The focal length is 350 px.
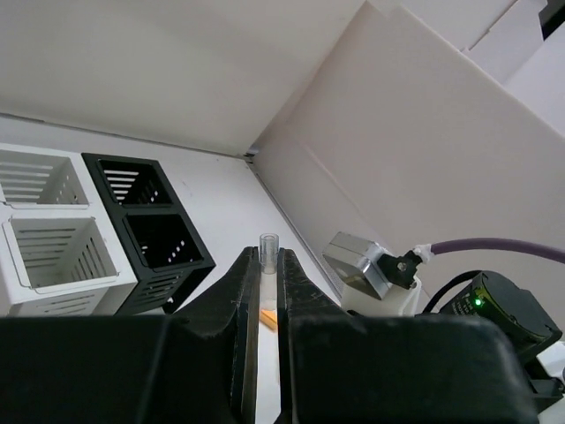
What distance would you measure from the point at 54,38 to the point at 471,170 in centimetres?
77.4

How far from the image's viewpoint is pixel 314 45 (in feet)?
2.647

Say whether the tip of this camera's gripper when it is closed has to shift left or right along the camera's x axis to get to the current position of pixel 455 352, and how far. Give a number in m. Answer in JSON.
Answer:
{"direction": "right", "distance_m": 0.022}

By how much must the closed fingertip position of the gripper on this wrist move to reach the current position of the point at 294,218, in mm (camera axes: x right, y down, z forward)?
(32, -12, 827)

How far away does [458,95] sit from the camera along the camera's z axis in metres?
0.704

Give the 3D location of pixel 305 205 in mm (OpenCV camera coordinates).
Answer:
(57, -32, 956)

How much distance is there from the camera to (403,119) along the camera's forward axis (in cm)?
78.0

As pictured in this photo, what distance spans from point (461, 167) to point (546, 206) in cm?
16.5

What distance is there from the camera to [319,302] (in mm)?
86

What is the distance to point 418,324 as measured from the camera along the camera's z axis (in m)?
0.033

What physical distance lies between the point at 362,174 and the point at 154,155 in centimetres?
48.4

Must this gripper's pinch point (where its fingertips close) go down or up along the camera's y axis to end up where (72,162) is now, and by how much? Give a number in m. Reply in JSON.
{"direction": "up", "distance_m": 0.079}

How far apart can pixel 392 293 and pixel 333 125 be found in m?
0.729

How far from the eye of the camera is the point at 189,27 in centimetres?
61.7

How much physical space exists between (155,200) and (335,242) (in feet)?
1.062

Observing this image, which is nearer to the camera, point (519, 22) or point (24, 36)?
point (24, 36)

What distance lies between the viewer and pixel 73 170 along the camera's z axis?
39.4cm

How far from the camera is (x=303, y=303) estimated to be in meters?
0.086

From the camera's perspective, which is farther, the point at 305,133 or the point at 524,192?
the point at 305,133

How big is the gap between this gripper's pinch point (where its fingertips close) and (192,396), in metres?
0.103

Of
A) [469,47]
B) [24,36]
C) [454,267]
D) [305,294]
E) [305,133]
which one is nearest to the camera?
[305,294]

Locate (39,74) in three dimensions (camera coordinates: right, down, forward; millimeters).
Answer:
(-397, -230, 552)

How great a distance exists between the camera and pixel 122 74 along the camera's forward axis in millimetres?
623

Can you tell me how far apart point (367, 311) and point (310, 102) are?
2.607ft

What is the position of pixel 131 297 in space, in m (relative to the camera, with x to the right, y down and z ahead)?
(-0.175, 0.091, 0.390)

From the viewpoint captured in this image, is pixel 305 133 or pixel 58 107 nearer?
pixel 58 107

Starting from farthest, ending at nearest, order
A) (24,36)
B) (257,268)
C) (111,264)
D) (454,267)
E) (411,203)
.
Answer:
(411,203)
(454,267)
(24,36)
(111,264)
(257,268)
